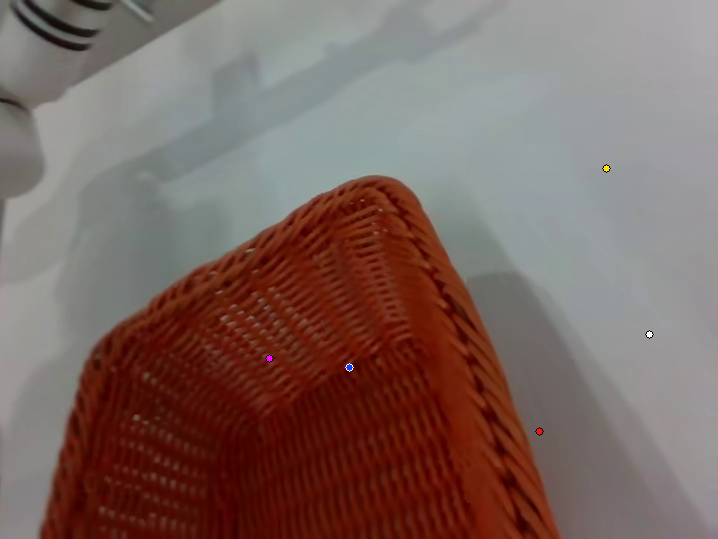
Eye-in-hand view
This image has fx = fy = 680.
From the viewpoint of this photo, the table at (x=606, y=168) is 16.0in away.
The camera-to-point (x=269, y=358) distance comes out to 16.2in.
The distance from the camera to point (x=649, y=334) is 13.7in.
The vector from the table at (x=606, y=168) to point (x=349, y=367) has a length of 7.7in.
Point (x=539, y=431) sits 13.7in from the camera.
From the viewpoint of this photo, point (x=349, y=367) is 16.5in away.
